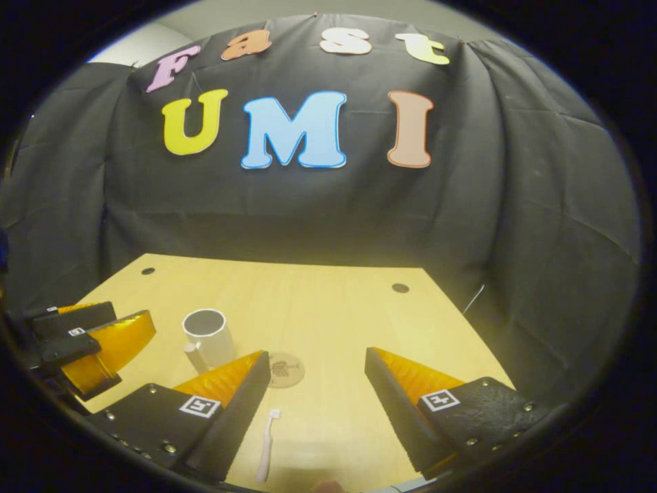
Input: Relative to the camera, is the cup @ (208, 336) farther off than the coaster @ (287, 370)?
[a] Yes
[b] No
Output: b
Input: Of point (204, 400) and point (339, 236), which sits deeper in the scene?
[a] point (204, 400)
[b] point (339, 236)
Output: b
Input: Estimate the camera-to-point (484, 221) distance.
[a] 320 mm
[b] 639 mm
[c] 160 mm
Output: b
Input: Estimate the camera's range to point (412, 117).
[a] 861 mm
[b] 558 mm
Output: b
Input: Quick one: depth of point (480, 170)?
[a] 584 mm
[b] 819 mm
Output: a
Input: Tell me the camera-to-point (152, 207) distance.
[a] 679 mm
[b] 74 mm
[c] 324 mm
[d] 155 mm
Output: a
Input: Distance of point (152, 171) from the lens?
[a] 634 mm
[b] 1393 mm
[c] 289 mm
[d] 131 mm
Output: a
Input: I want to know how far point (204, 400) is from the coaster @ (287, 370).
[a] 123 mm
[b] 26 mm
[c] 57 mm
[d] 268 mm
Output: d
